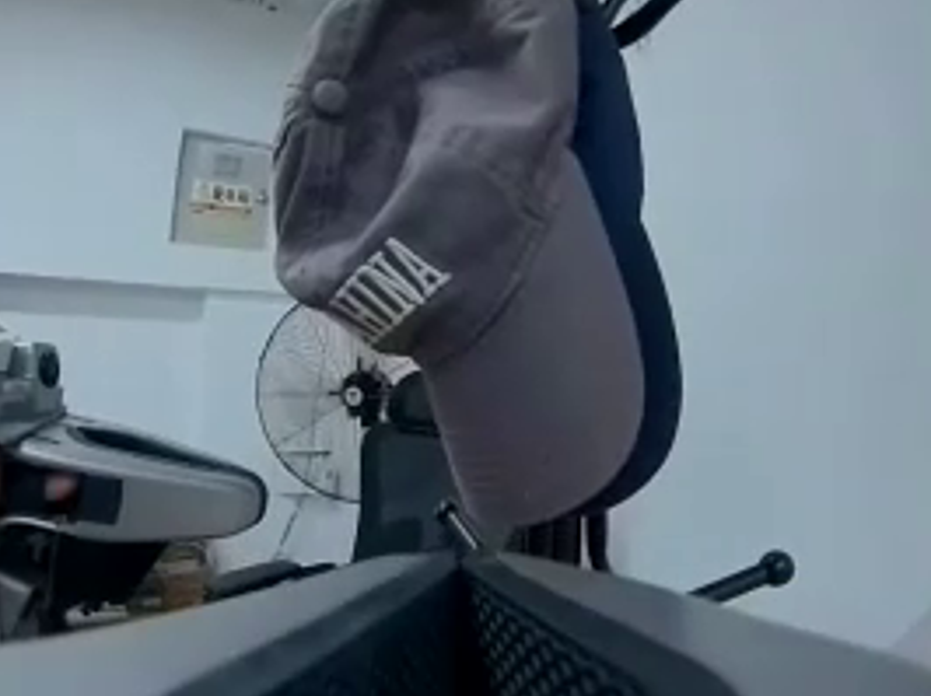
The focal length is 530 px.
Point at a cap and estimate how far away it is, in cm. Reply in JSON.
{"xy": [442, 229], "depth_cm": 19.0}
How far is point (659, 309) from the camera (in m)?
0.220
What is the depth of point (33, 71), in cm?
187.7
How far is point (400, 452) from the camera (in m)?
1.380
